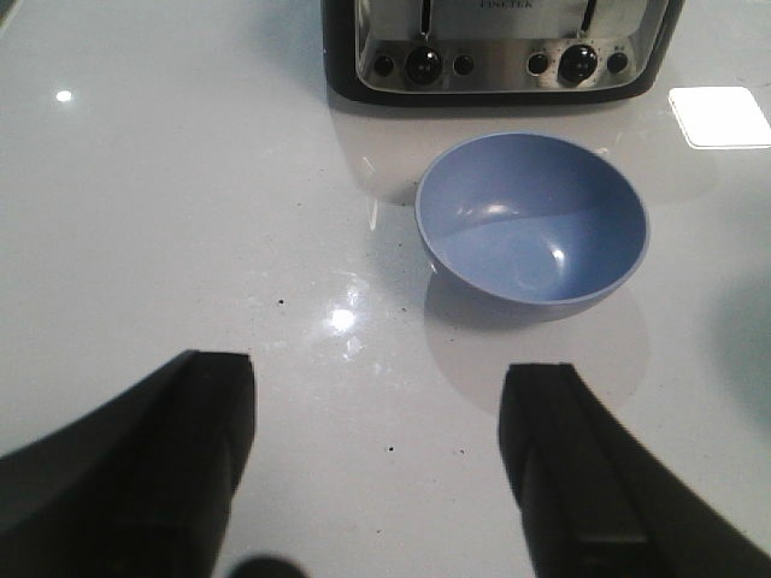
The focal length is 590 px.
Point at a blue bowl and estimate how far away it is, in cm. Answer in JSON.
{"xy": [536, 228], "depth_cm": 40.4}
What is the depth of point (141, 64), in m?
0.53
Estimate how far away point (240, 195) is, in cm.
43.1
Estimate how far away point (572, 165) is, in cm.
38.6
